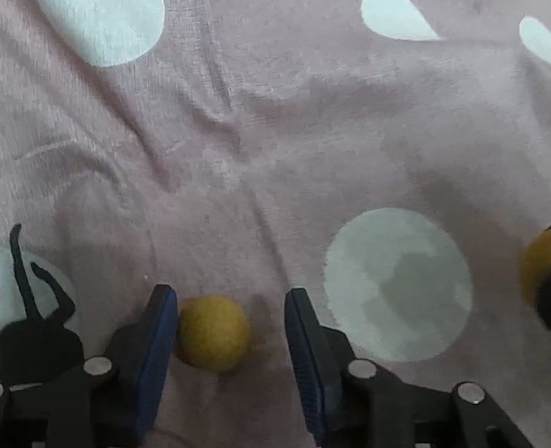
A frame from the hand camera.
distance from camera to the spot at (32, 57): 11.2 centimetres
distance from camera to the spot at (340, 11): 20.1 centimetres
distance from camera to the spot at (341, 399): 7.7 centimetres
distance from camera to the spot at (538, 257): 8.6 centimetres
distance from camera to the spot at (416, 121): 19.0 centimetres
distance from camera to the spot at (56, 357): 11.1 centimetres
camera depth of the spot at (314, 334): 9.8 centimetres
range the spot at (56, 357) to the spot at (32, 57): 11.8 centimetres
